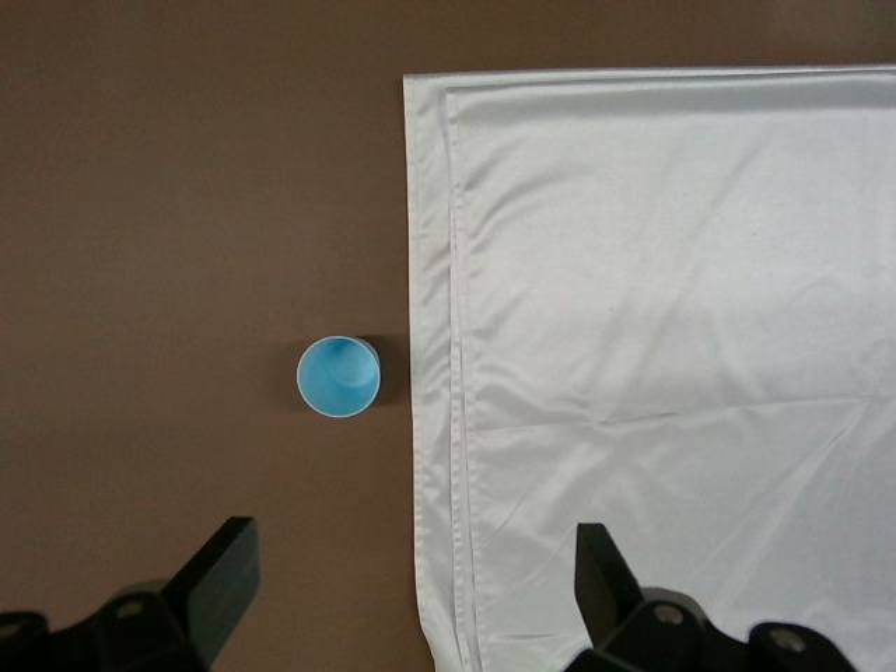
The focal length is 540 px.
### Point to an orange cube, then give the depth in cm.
This image doesn't seem to have an orange cube in it.

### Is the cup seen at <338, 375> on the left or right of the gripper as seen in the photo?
Left, no doubt.

